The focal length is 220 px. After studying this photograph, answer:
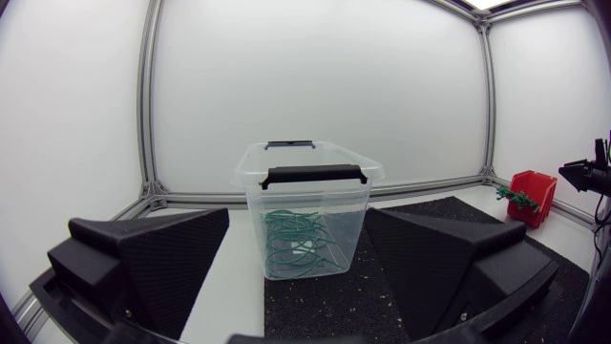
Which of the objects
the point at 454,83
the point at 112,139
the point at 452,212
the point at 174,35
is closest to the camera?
the point at 112,139

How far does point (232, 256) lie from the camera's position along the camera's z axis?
0.359 meters

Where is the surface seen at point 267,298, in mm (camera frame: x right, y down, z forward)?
(-40, 197, 251)

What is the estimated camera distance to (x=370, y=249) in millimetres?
362

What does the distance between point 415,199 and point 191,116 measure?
75.3cm

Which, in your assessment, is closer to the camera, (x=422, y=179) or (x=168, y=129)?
(x=168, y=129)

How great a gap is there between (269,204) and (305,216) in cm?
5.0

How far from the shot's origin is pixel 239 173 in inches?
9.32

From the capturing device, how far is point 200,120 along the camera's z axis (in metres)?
0.584

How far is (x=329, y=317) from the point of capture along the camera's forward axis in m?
0.215

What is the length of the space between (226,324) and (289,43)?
0.660 meters

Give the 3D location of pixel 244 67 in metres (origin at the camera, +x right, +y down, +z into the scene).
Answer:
(-0.148, -0.253, 0.573)

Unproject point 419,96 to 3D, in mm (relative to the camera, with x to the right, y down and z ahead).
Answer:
(427, -204, 646)

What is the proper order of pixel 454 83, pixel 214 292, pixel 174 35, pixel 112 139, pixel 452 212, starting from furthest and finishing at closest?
pixel 454 83 > pixel 174 35 > pixel 452 212 > pixel 112 139 > pixel 214 292

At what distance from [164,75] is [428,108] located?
0.886 metres

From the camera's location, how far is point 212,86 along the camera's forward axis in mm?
571

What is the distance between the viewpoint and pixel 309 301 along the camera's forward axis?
246 millimetres

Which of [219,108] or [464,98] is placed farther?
[464,98]

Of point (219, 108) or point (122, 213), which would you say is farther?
point (219, 108)

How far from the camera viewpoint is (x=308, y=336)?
18.5 cm

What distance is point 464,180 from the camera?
68.7 cm

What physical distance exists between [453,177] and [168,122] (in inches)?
41.99

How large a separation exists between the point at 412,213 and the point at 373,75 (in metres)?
0.428
